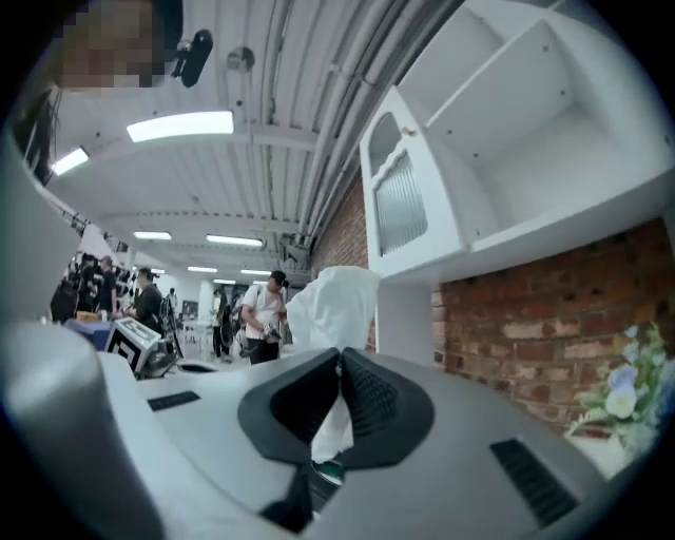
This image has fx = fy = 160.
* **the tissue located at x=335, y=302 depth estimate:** 114 millimeters
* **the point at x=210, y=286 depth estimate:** 4258 millimeters
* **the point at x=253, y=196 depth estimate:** 2248 millimeters
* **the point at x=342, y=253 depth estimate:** 1700 millimeters
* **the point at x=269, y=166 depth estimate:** 1722 millimeters
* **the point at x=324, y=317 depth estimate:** 114 millimeters
